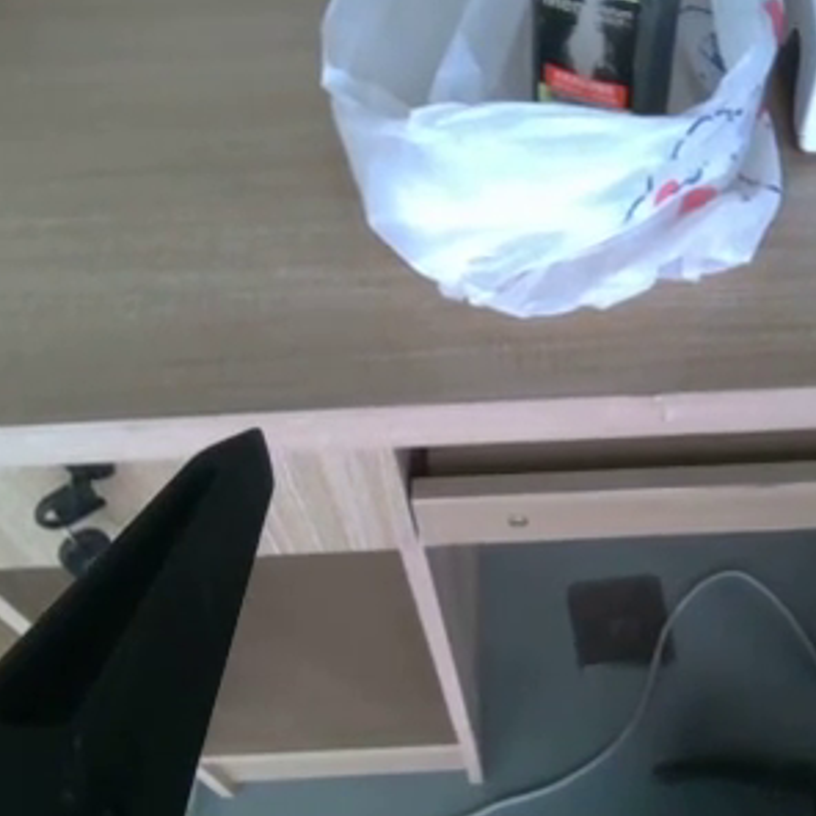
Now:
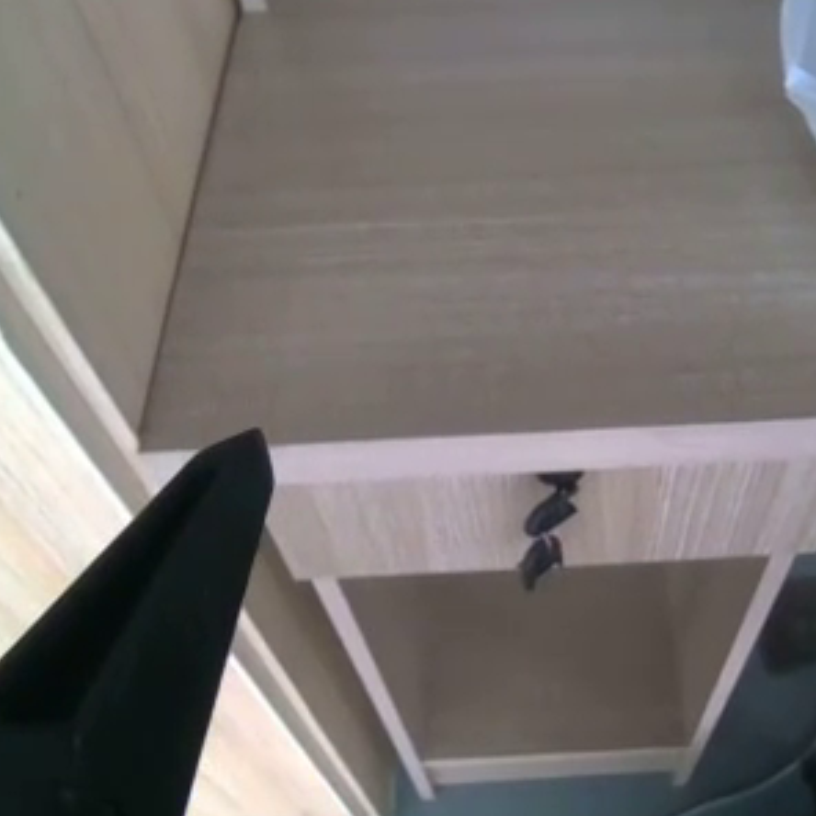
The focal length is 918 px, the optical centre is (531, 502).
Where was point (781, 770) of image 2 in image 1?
[582, 767]
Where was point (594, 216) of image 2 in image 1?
[146, 215]
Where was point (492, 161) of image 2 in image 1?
[69, 162]
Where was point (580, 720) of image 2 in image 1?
[360, 717]
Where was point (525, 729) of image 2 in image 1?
[304, 725]
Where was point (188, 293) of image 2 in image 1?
out of view
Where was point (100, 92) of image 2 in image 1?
out of view
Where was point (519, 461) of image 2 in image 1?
[4, 454]
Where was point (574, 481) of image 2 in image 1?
[96, 473]
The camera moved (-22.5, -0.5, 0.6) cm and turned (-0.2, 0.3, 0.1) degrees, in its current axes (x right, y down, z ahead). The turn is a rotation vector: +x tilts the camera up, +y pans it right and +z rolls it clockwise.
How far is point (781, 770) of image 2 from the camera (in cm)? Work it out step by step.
Same point in image 1: (582, 767)
Lens distortion: small
With the camera's turn undone = (582, 767) rotated by (0.2, -0.3, -0.1) degrees = (578, 763)
Shift in x = 578 - 781 = -203 px
Pixels from centre = 578 - 531 = 47 px
Depth = (focal length · move right - pixels from centre · move ahead) / shift = (918 · (-22.5) - 47 · 0.6) / (-203) = (-20655 - 28.2) / (-203) = -20683.2 / (-203) = 101.9 cm
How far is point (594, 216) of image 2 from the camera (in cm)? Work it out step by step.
Same point in image 1: (146, 215)
Lens distortion: small
With the camera's turn undone = (146, 215) rotated by (0.2, -0.3, -0.1) degrees = (139, 212)
Shift in x = 139 - 594 = -455 px
Pixels from centre = 139 - 531 = -392 px
Depth = (focal length · move right - pixels from centre · move ahead) / shift = (918 · (-22.5) - (-392) · 0.6) / (-455) = (-20655 - (-235.2)) / (-455) = -20419.8 / (-455) = 44.9 cm
